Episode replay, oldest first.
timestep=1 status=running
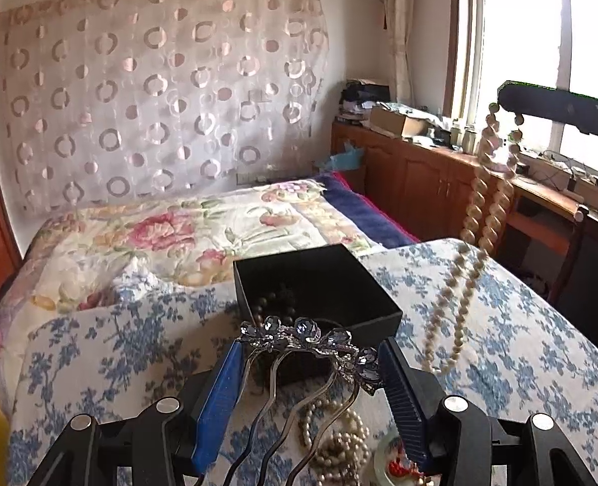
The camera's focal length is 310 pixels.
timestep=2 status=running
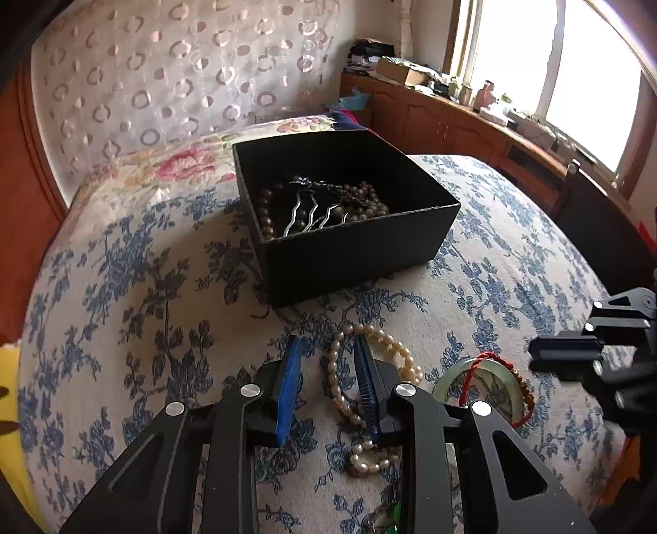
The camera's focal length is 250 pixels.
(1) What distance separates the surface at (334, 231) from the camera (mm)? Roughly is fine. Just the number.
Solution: 117
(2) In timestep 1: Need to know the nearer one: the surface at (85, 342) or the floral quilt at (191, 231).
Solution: surface at (85, 342)
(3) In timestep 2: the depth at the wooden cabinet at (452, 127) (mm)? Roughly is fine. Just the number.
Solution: 1118
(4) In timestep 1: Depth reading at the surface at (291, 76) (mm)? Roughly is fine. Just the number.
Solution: 1966
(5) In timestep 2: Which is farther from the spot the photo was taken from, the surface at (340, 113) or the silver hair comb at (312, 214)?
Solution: surface at (340, 113)
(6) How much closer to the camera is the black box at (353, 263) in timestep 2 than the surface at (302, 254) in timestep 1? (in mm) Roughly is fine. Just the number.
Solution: 200
